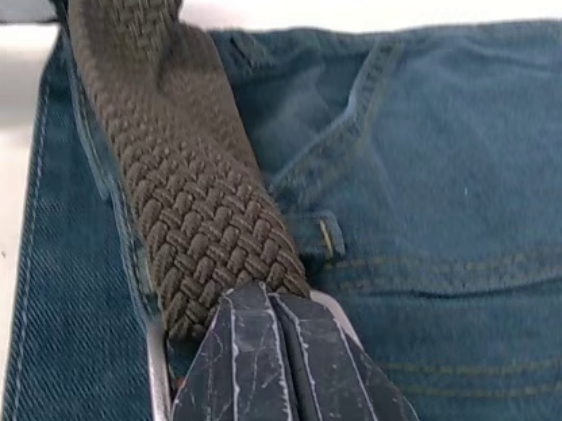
**Which has the larger distance to the camera, the spot at (x=195, y=244) or the spot at (x=83, y=72)? Tell me briefly.**
The spot at (x=83, y=72), it's more distant.

**Which has the larger distance to the camera, the spot at (x=92, y=336) or the spot at (x=116, y=3)? Tell me briefly.**
The spot at (x=116, y=3), it's more distant.

**Which has the larger distance to the camera, the spot at (x=530, y=398) or the spot at (x=112, y=27)? Tell me briefly.**
The spot at (x=112, y=27), it's more distant.

**Find the depth of the spot at (x=23, y=414). Give it in mm. No need to be exact. Tell me briefly.**
It's 112 mm away.

